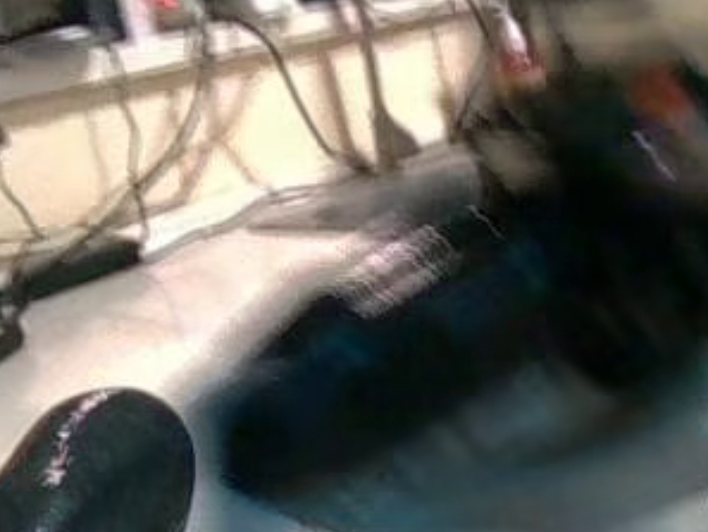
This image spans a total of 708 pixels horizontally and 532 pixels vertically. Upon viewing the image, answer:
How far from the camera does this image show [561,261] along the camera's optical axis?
7.02 inches

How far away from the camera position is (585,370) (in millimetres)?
177

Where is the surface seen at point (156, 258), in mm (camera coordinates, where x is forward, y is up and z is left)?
(1103, 5, 220)

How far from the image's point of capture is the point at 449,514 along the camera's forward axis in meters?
0.164

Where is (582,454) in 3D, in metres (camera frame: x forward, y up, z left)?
(0.173, -0.035, -0.042)

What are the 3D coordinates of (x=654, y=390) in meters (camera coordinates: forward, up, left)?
(0.178, -0.023, -0.056)

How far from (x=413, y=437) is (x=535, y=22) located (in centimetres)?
7.7

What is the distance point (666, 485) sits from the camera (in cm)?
17.3

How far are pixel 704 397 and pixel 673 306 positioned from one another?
0.060 feet

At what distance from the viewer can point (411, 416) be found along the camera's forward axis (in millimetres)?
163

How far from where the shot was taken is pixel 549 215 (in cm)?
18.2

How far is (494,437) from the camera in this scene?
17.0 centimetres

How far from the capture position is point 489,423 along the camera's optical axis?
0.170 metres

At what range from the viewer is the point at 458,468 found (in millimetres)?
167
